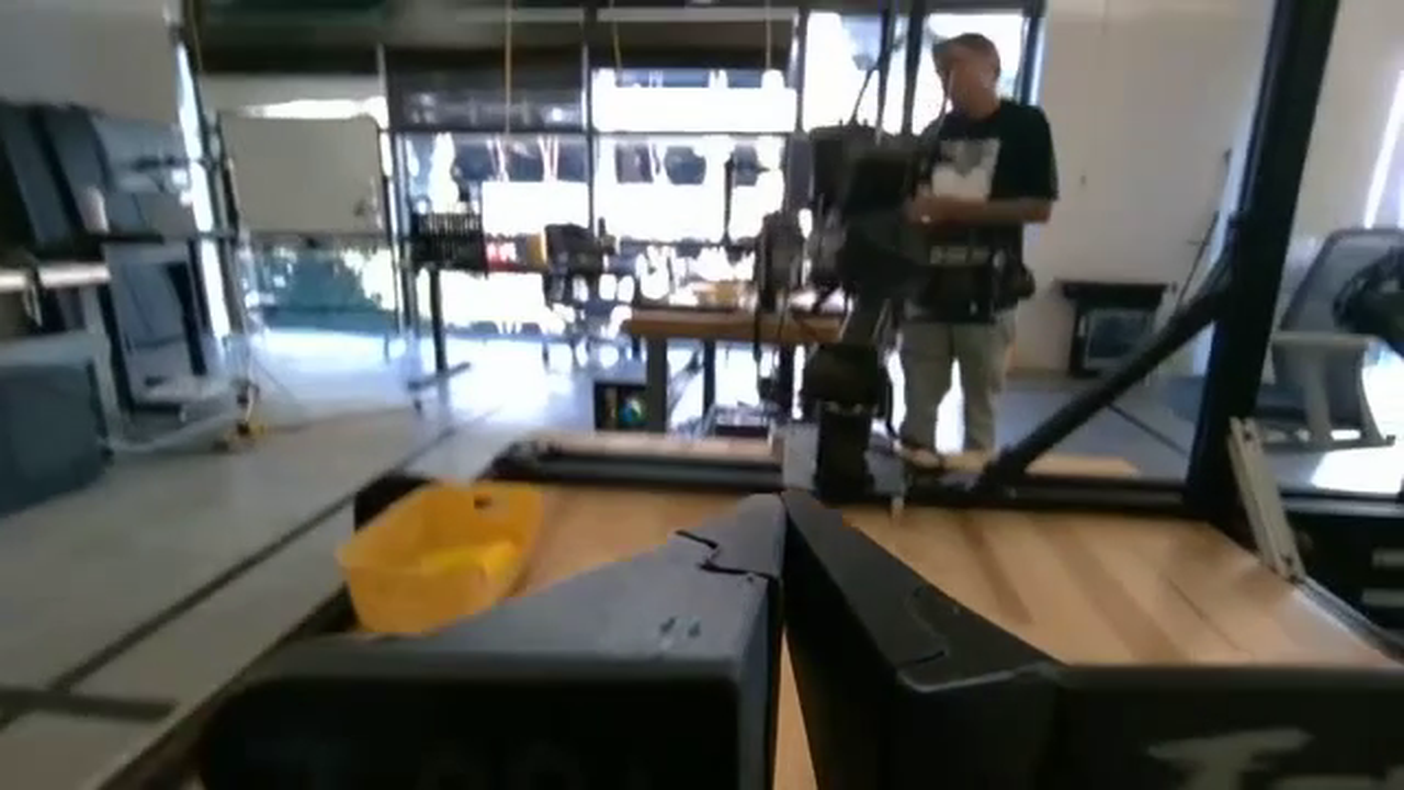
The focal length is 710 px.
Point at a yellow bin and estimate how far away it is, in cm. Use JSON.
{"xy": [442, 536], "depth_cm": 59.4}
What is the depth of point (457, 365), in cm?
455.2
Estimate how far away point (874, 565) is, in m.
0.078
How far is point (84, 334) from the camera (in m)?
2.934
